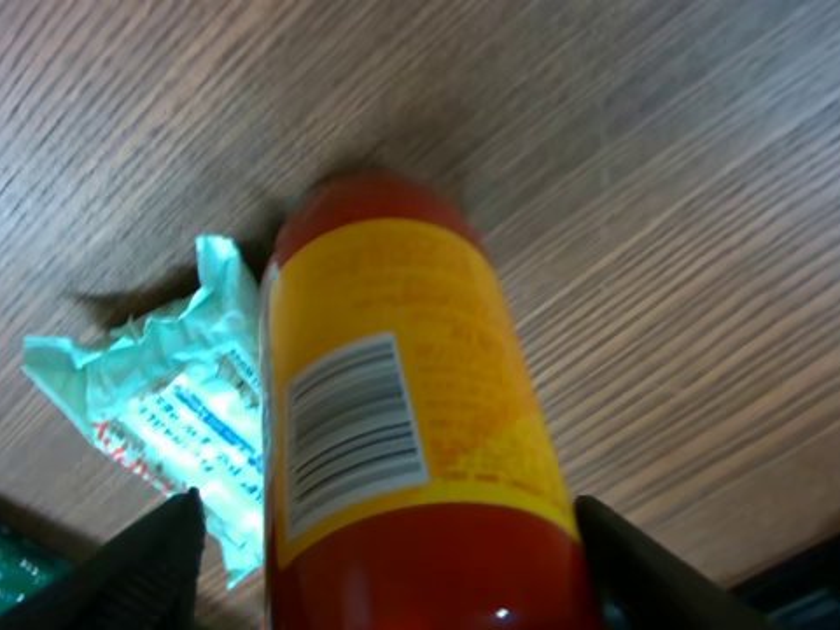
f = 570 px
If this image were rotated a full 360 degrees, on which side of the package at pixel <154, 391> would the bottle at pixel <422, 539> be, left or right?
Right.
Which fits the blank to make this true, closer to or farther from: 'the package at pixel <154, 391> is ___ the camera than the bottle at pixel <422, 539>'?
Farther from.
If a tool must reach the bottle at pixel <422, 539> from the side not facing the package at pixel <154, 391>, is that right or left, from the camera's view?
Right.
Suppose scene points in front of the lens get negative z values. Which object's z is the maximum of the two, the package at pixel <154, 391> or the bottle at pixel <422, 539>?
The bottle.
